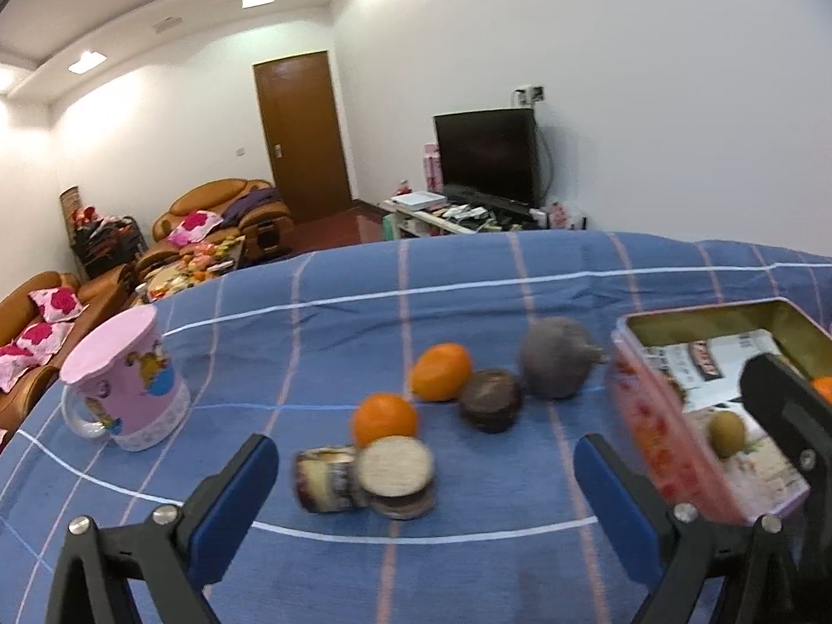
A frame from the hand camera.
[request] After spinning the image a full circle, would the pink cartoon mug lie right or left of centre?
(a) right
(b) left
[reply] b
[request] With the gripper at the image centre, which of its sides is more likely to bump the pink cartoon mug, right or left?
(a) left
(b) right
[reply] a
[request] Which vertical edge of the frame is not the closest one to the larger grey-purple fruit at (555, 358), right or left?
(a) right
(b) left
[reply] b
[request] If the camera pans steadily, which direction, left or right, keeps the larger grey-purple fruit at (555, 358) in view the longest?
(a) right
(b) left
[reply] a
